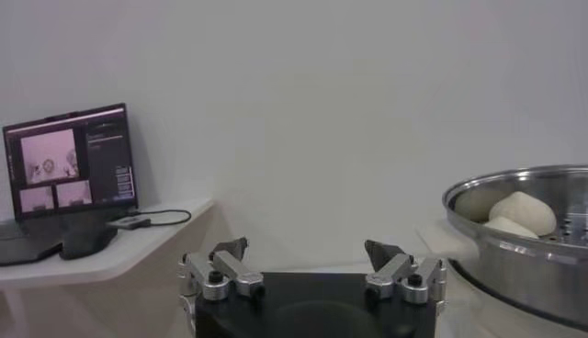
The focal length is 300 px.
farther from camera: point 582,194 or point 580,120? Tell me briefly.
Point 580,120 is further.

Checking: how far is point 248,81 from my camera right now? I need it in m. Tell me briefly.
Maybe 0.692 meters.

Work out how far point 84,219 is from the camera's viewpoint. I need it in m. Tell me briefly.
Around 0.689 meters.

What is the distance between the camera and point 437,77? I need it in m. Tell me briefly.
It's roughly 0.632 meters from the lens.

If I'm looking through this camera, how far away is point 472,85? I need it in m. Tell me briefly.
I'd say 0.624 meters.

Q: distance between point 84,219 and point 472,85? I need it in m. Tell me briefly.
roughly 0.901 meters

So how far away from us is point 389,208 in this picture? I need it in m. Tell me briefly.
Depth: 0.686 meters.

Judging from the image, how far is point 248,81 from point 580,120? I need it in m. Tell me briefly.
Approximately 0.690 meters.

